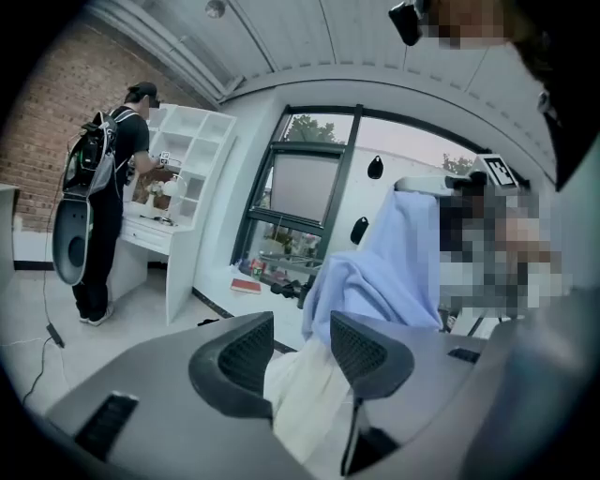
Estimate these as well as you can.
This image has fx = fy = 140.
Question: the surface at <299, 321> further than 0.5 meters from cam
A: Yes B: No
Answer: A

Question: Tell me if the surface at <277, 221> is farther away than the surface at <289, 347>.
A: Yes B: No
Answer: A

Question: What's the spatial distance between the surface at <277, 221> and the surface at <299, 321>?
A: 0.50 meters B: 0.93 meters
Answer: B

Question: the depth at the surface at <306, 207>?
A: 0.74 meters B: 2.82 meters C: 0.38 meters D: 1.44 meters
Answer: D

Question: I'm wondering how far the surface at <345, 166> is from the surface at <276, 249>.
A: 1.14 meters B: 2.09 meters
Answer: A

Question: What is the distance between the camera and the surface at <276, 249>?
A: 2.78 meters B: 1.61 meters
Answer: B

